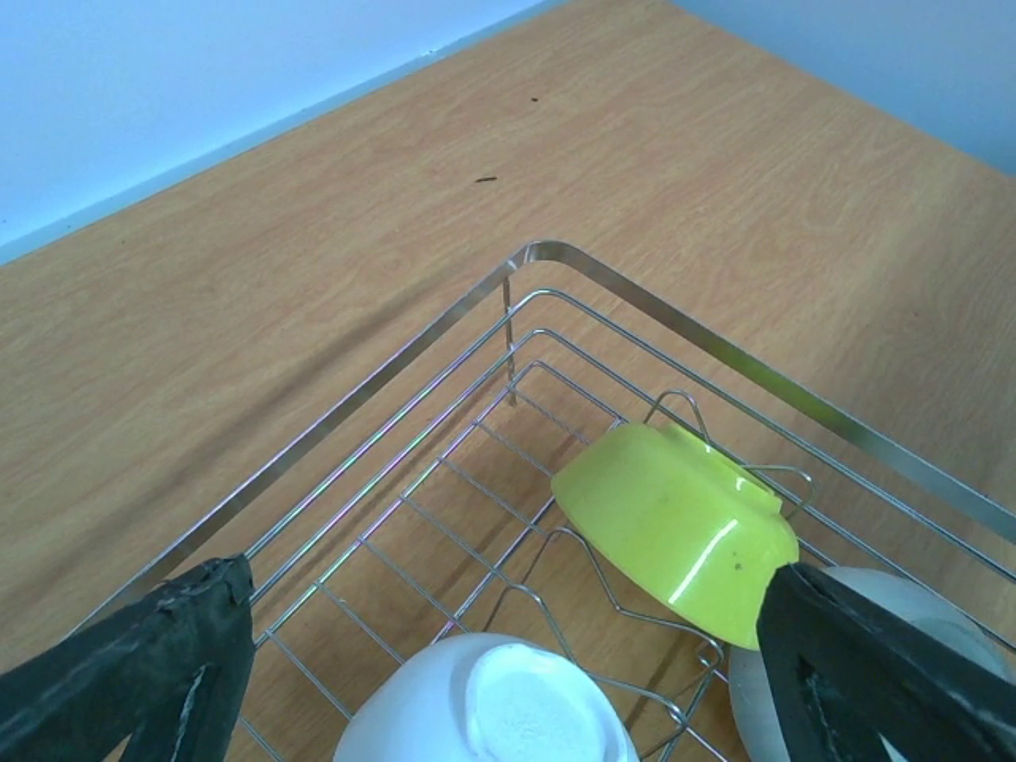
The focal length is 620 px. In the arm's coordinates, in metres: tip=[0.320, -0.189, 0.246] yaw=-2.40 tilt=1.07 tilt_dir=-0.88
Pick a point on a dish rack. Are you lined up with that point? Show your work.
Dish rack: pixel (421, 540)
Going straight down, the gripper lands at: (475, 708)
Gap right in the picture ≈ -0.029 m
Gap up in the picture ≈ 0.097 m
Picture right, in the arm's axes = (cos(yaw), sin(yaw)) = (cos(-2.40), sin(-2.40)) = (-0.737, -0.675)
Picture up, in the arm's axes = (-sin(yaw), cos(yaw)) = (0.675, -0.737)
Move = gap right * picture right + gap up * picture up = -0.029 * (-0.737, -0.675) + 0.097 * (0.675, -0.737) = (0.087, -0.052) m
New position = tip + move = (0.320, -0.189) + (0.087, -0.052) = (0.407, -0.241) m
Distance to move = sqrt(0.087^2 + (-0.052)^2) = 0.101 m
Lined up (within 0.02 m)? 0.101 >= 0.02, so no
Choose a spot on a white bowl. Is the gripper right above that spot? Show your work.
White bowl: pixel (900, 596)
Going straight down, the gripper lands at: (475, 708)
Gap right in the picture ≈ 0.178 m
Gap up in the picture ≈ 0.050 m
Picture right, in the arm's axes = (cos(yaw), sin(yaw)) = (cos(-2.40), sin(-2.40)) = (-0.737, -0.675)
Picture up, in the arm's axes = (-sin(yaw), cos(yaw)) = (0.675, -0.737)
Move = gap right * picture right + gap up * picture up = 0.178 * (-0.737, -0.675) + 0.050 * (0.675, -0.737) = (-0.097, -0.157) m
New position = tip + move = (0.320, -0.189) + (-0.097, -0.157) = (0.223, -0.346) m
Distance to move = sqrt((-0.097)^2 + (-0.157)^2) = 0.185 m
Lined up (within 0.02 m)? 0.185 >= 0.02, so no
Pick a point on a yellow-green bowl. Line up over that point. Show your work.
Yellow-green bowl: pixel (675, 515)
Going straight down, the gripper lands at: (475, 708)
Gap right in the picture ≈ 0.071 m
Gap up in the picture ≈ 0.065 m
Picture right, in the arm's axes = (cos(yaw), sin(yaw)) = (cos(-2.40), sin(-2.40)) = (-0.737, -0.675)
Picture up, in the arm's axes = (-sin(yaw), cos(yaw)) = (0.675, -0.737)
Move = gap right * picture right + gap up * picture up = 0.071 * (-0.737, -0.675) + 0.065 * (0.675, -0.737) = (-0.008, -0.096) m
New position = tip + move = (0.320, -0.189) + (-0.008, -0.096) = (0.312, -0.285) m
Distance to move = sqrt((-0.008)^2 + (-0.096)^2) = 0.096 m
Lined up before the move (within 0.02 m)? 0.096 >= 0.02, so no
